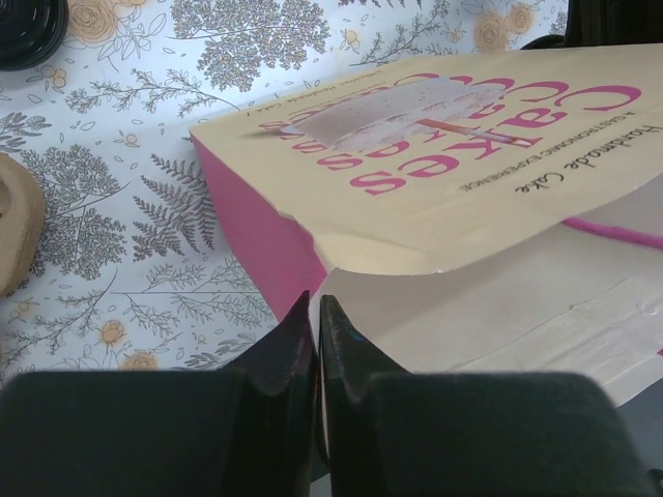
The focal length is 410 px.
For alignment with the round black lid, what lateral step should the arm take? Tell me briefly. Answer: 19.1 cm to the left.
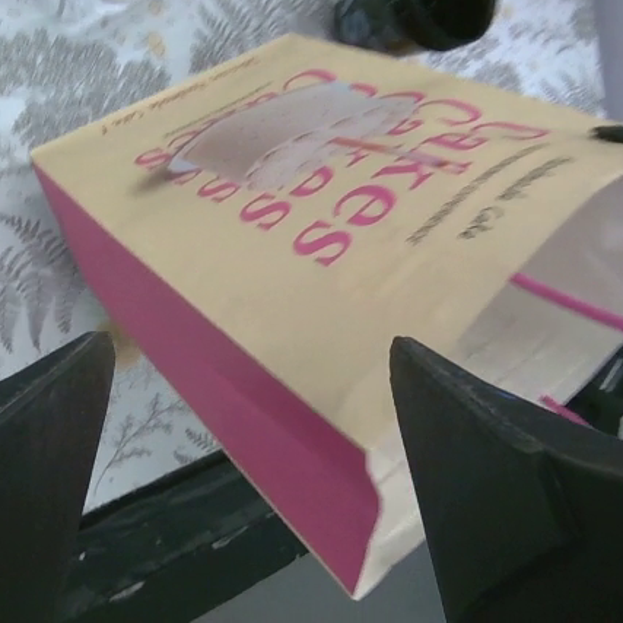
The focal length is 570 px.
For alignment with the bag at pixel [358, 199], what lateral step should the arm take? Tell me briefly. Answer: 4.2 cm to the right.
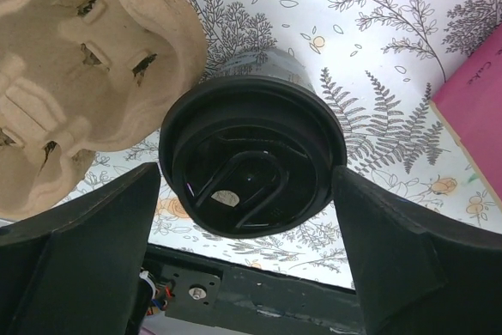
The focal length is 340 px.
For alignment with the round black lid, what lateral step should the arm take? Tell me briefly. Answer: 0.3 cm to the right.
